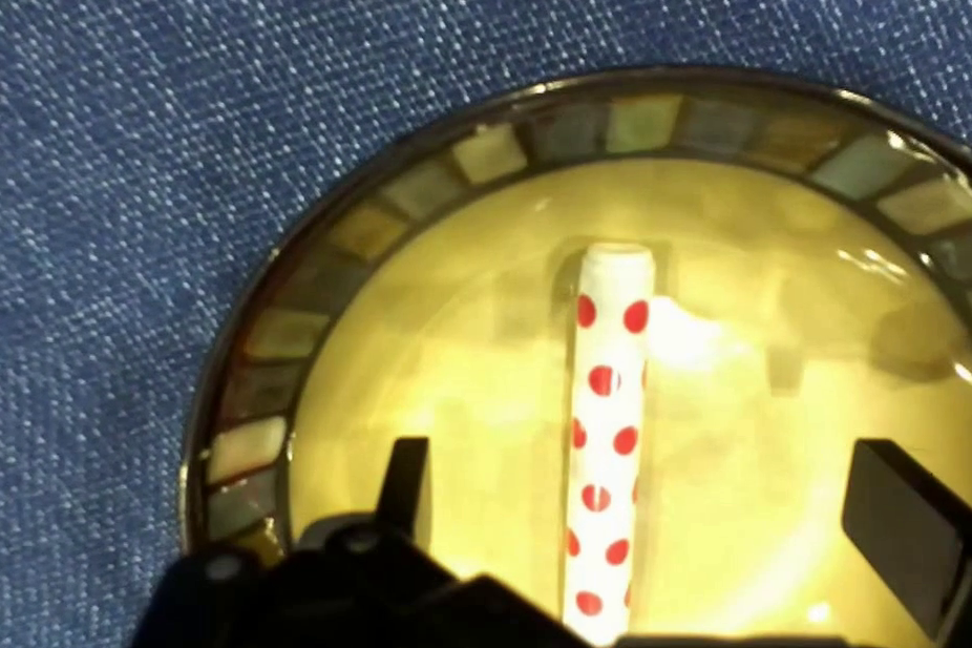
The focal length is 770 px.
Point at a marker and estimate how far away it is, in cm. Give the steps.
Location: (608, 442)
Edges: (570, 442), (641, 447)
Apparent size = sqrt((641 - 570)^2 + (447 - 442)^2) = 71 px
Physical size ≈ 1.8 cm
Distance = focal length * physical size / apparent size = 770 * 1.8 / 71 = 19.5 cm
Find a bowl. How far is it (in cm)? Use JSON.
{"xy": [465, 316], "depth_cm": 18.6}
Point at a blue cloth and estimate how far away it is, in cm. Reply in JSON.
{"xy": [4, 264], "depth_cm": 20.5}
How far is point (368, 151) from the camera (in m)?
0.191
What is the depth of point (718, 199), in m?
0.169
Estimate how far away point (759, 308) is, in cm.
18.4
